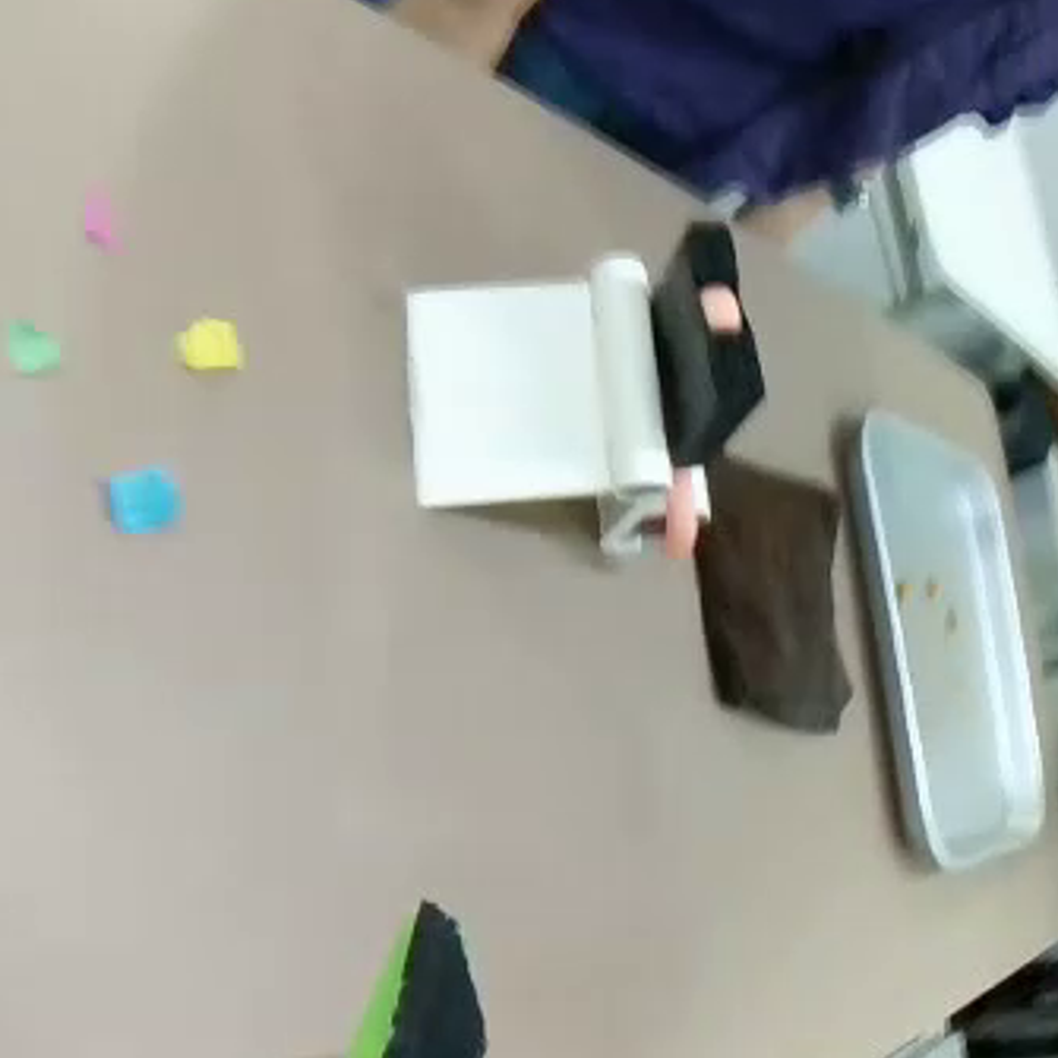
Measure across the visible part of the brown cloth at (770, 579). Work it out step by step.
Physical size: about 16.3 cm
Edges: (763, 472), (780, 724)
Size in pixels = sqrt((780 - 763)^2 + (724 - 472)^2) = 253 px
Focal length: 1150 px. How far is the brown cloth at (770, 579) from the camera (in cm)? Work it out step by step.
Depth = focal length * physical size / size in pixels = 1150 * 16.3 / 253 = 74.1 cm
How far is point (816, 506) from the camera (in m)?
0.787
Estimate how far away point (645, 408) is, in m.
0.495
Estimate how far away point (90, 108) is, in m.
0.379
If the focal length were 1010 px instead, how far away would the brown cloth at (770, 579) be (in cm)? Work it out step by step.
Depth = focal length * physical size / size in pixels = 1010 * 16.3 / 253 = 65.1 cm
